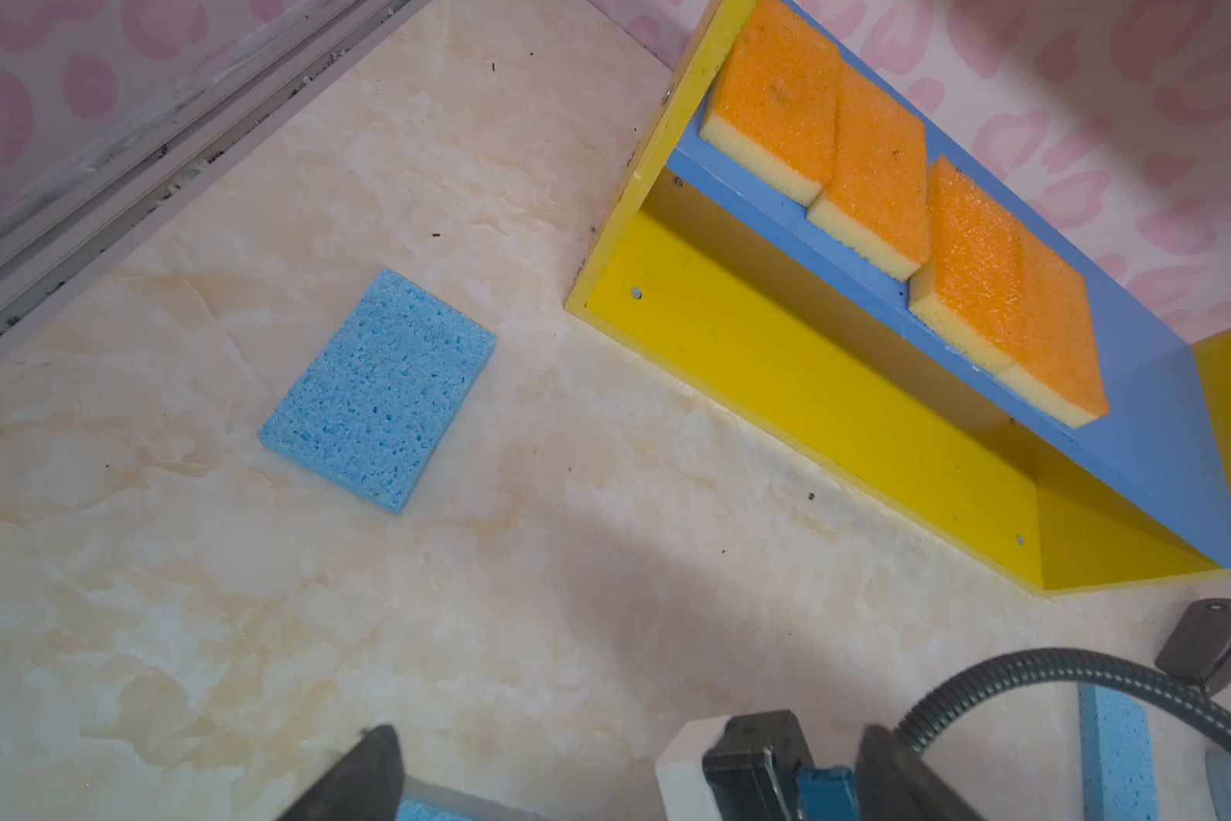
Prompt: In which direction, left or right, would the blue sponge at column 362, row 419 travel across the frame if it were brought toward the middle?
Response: right

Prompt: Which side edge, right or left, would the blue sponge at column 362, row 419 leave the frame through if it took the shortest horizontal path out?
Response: left

